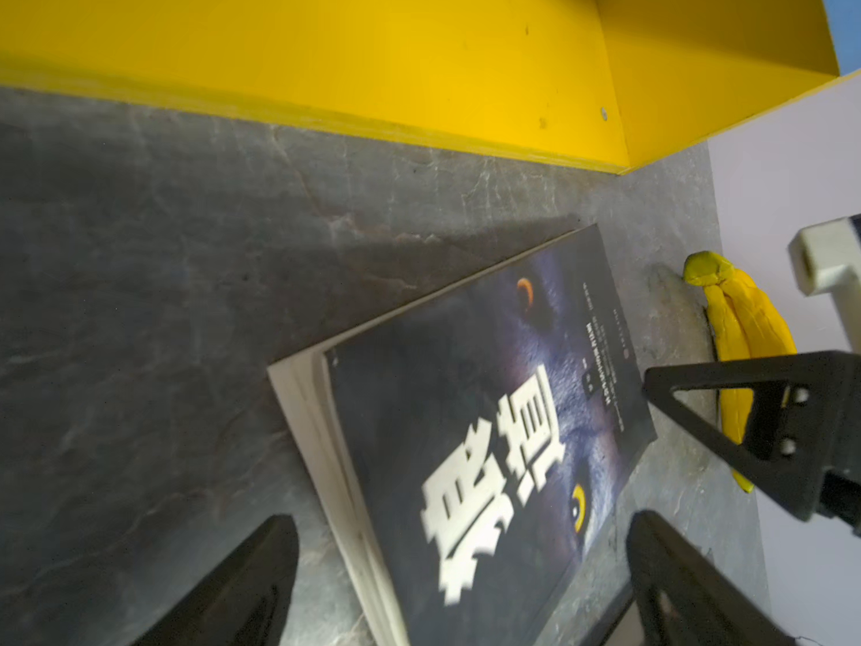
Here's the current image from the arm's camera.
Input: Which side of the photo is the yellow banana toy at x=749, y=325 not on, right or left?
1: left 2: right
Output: 1
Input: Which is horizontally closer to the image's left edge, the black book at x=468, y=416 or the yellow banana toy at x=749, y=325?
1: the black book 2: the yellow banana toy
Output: 1
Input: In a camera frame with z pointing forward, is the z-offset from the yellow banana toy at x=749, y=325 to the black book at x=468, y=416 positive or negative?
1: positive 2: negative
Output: 2
